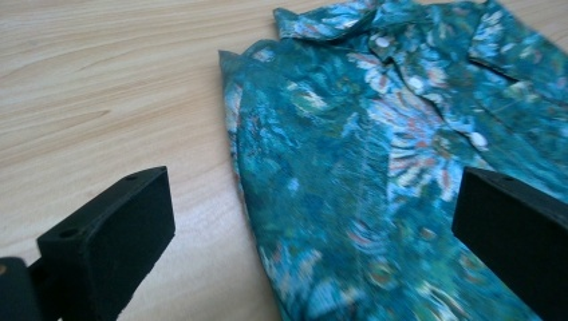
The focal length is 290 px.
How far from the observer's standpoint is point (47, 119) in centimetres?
18.6

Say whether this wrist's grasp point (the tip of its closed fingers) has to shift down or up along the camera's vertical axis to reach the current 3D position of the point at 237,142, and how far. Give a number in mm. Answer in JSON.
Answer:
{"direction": "up", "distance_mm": 19}

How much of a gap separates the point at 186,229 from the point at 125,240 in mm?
103

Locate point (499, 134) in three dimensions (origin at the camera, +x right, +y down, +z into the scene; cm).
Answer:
(17.5, -2.2, 23.5)

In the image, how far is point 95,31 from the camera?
23.5cm

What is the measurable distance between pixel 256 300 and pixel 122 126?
13.9 cm

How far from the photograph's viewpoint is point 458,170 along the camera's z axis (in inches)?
8.27

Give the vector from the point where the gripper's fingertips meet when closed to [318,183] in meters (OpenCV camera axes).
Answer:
(0.011, 0.006, 0.064)

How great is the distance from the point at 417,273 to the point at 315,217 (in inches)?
2.68

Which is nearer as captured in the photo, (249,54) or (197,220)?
(197,220)

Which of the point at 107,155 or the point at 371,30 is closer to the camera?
the point at 107,155

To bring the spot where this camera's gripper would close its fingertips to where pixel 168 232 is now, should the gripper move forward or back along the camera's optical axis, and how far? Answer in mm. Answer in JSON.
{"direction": "back", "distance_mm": 33}

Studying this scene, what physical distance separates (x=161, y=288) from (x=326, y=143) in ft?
0.424

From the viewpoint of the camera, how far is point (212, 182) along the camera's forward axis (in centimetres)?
17.9

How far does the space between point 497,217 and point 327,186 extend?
11.1cm

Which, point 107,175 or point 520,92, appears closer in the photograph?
point 107,175

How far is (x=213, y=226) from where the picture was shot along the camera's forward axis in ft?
0.541

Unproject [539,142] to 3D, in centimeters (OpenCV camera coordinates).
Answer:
(20.6, -1.5, 23.4)

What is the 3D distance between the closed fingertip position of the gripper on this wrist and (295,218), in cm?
4.9

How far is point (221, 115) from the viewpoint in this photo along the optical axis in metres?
0.208

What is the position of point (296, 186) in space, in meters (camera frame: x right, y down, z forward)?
(0.007, 0.015, 0.171)

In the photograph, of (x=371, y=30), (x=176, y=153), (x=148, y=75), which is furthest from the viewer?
(x=371, y=30)

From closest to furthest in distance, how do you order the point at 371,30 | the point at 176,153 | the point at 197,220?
1. the point at 197,220
2. the point at 176,153
3. the point at 371,30

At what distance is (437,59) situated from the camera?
28.2 centimetres

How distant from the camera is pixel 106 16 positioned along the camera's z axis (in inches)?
9.72

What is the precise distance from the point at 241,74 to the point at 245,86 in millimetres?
11

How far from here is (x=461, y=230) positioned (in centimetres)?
8.3
